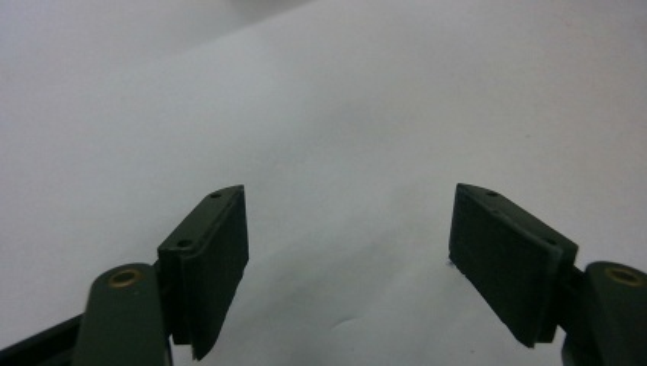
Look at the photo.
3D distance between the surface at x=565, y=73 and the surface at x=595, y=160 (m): 0.05
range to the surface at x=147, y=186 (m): 0.14
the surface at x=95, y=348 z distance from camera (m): 0.05
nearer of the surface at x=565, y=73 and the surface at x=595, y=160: surface at x=595, y=160
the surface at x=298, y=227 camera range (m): 0.13
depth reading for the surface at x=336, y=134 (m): 0.15
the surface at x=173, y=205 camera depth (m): 0.14
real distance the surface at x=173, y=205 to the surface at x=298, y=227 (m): 0.05
